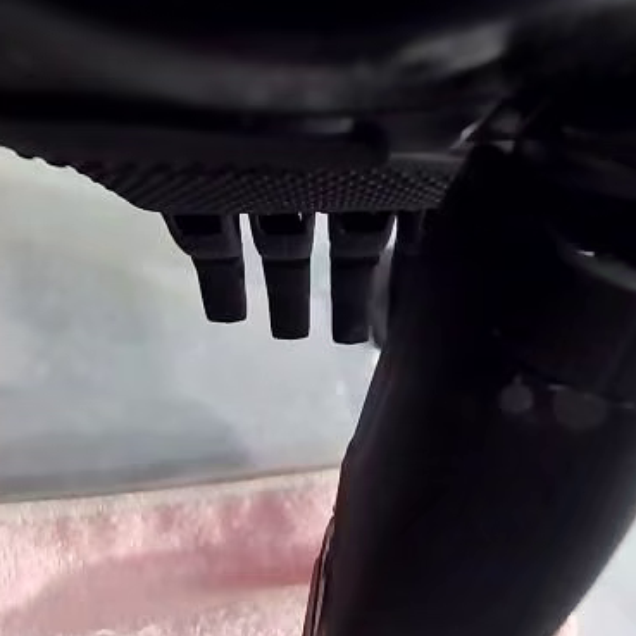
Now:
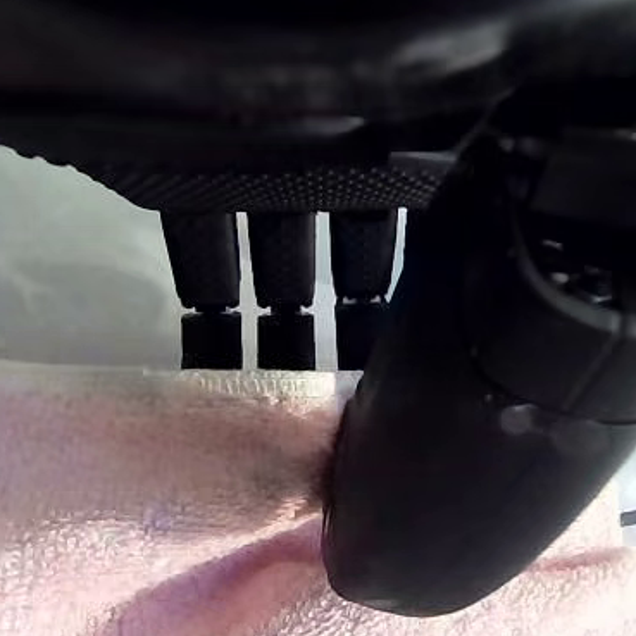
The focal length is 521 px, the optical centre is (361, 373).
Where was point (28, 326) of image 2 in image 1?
[75, 338]
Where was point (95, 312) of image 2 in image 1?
[123, 325]
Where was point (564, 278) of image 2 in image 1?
on the gripper
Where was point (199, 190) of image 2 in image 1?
on the gripper
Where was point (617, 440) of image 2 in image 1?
on the gripper
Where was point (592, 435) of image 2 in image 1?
on the gripper
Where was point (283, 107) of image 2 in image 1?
on the gripper
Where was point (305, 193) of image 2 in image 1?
on the gripper
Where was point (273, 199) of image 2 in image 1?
on the gripper
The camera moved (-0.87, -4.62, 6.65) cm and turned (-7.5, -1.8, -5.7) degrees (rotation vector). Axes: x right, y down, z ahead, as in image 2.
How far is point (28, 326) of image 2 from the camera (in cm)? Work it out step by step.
Same point in image 1: (75, 338)
Lens distortion: small
Corrected for the turn = (75, 338) rotated by (7.5, 1.8, 5.7) degrees = (98, 242)
Parallax in y = 242 - 326 = -84 px
Pixels from centre = 242 - 373 = -131 px
Depth = (focal length × move down - pixels from centre × move ahead) / parallax = (521 × (-4.62) - (-131) × 6.65) / (-84) = (-2407.02 - (-871.15)) / (-84) = -1535.87 / (-84) = 18.3 cm
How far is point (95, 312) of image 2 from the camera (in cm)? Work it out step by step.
Same point in image 1: (123, 325)
Lens distortion: small
Corrected for the turn = (123, 325) rotated by (7.5, 1.8, 5.7) degrees = (147, 233)
Parallax in y = 233 - 312 = -79 px
Pixels from centre = 233 - 373 = -140 px
Depth = (focal length × move down - pixels from centre × move ahead) / parallax = (521 × (-4.62) - (-140) × 6.65) / (-79) = (-2407.02 - (-931)) / (-79) = -1476.02 / (-79) = 18.7 cm
